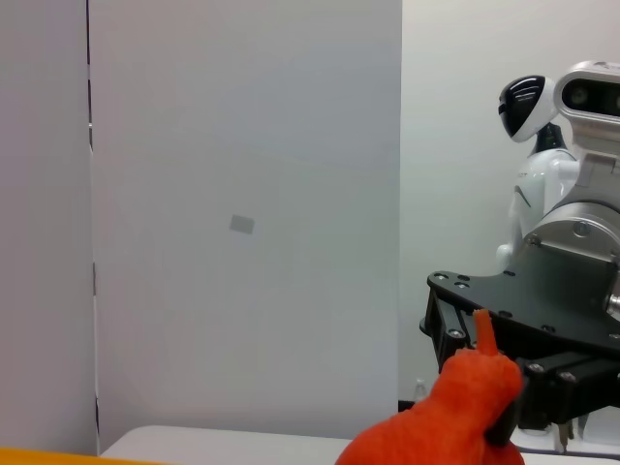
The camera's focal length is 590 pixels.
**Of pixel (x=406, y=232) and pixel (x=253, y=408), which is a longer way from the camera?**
pixel (x=406, y=232)

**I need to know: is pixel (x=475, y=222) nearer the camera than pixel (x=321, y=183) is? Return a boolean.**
False

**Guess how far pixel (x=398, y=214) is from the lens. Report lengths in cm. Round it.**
73

